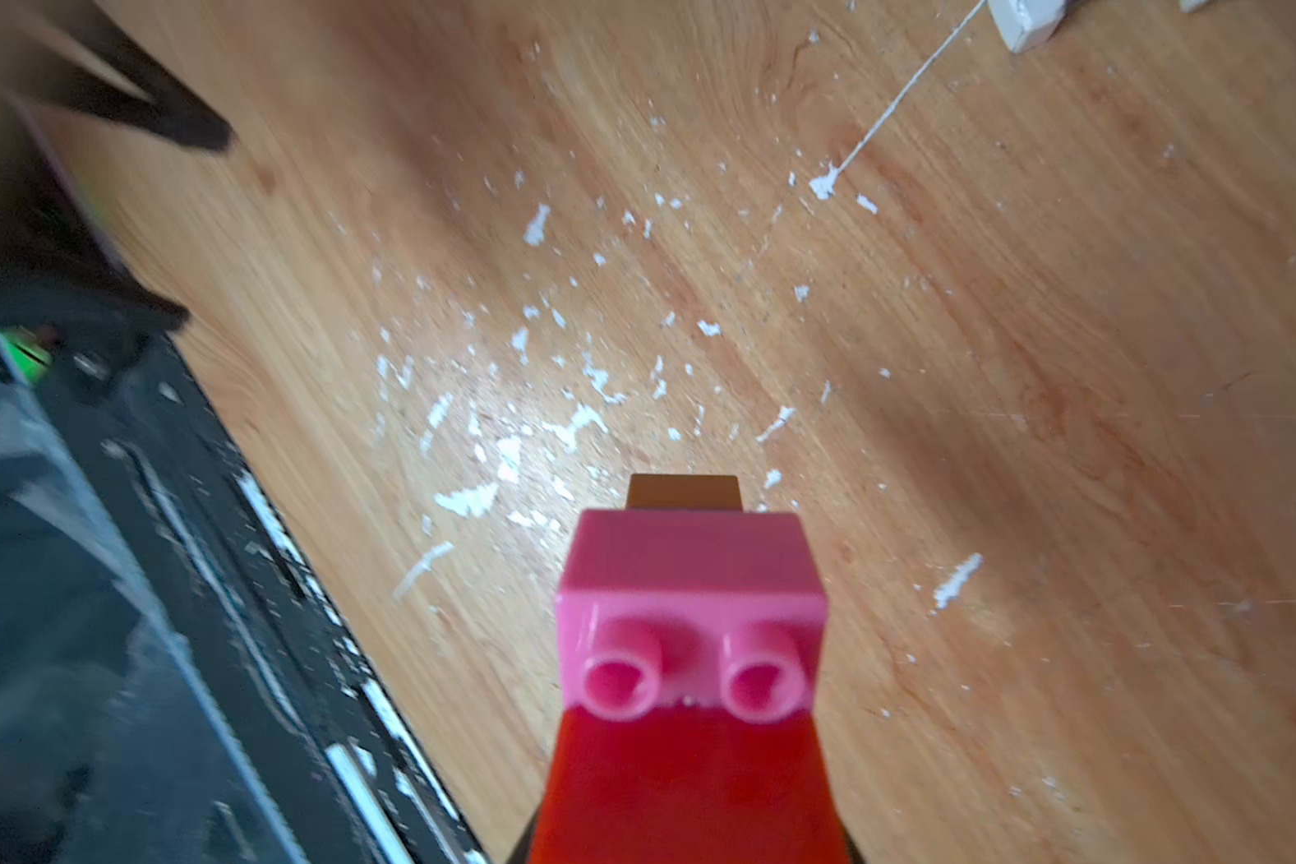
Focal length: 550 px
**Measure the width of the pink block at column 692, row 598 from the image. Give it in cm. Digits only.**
3.4

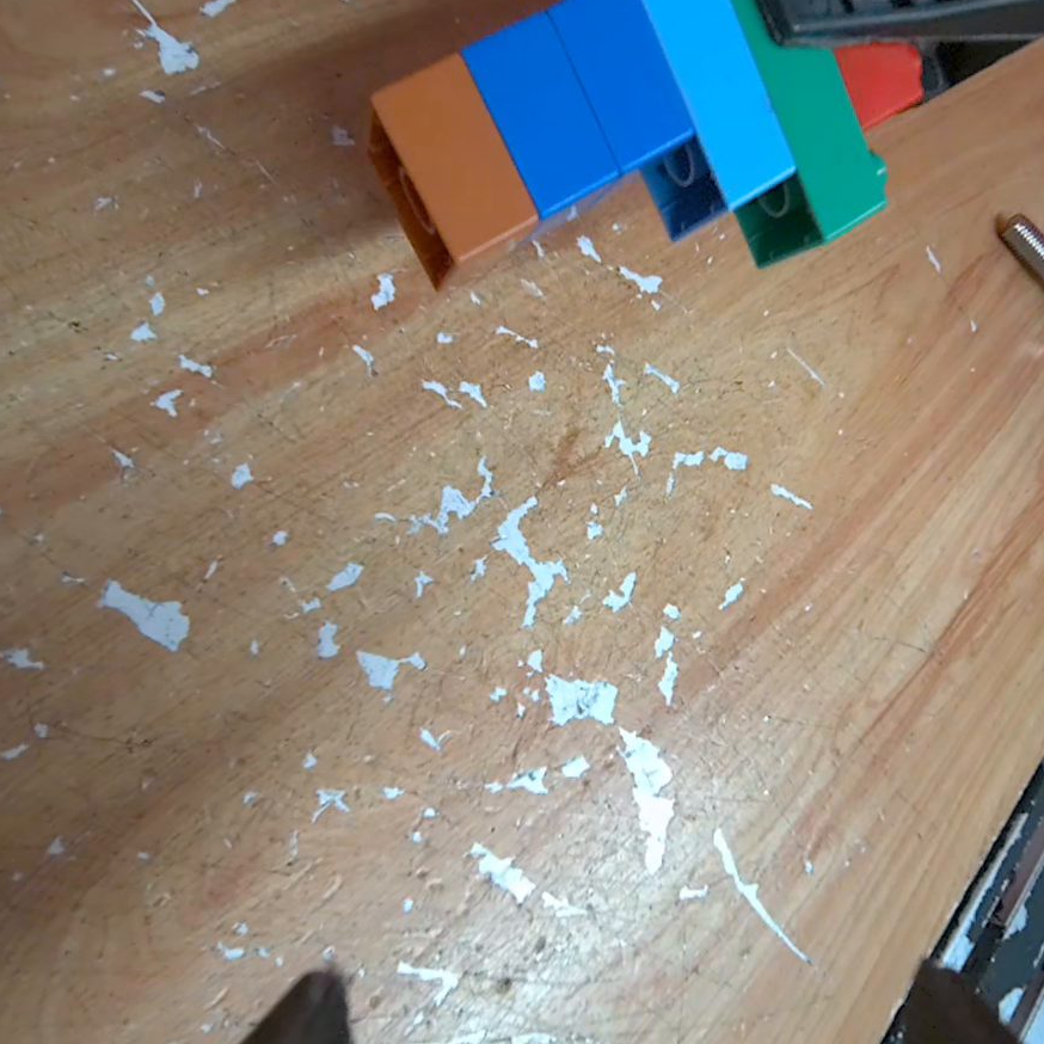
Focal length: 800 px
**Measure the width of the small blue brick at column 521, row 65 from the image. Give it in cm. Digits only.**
2.0

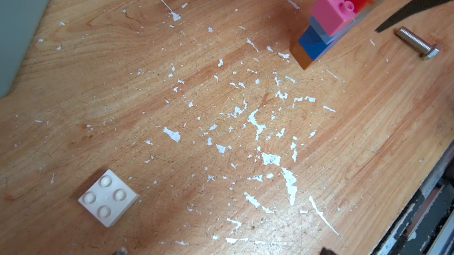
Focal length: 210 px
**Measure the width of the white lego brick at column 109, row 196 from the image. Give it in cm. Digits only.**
3.4

